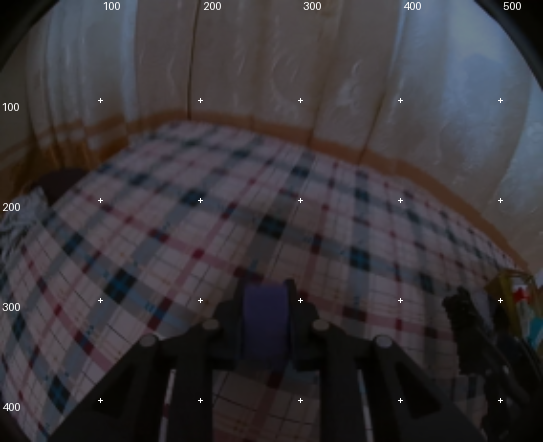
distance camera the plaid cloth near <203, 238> Roughly 16.3 centimetres from the viewpoint.
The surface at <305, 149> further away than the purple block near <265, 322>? Yes.
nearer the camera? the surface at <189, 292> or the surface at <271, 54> The surface at <189, 292> is in front.
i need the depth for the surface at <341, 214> It's about 20.8 centimetres away.
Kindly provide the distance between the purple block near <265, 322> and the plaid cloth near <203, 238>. That's roughly 10.1 centimetres.
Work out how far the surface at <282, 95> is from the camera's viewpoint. I'd estimate 26.2 centimetres.
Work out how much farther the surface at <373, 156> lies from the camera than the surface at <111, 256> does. by 13.6 centimetres
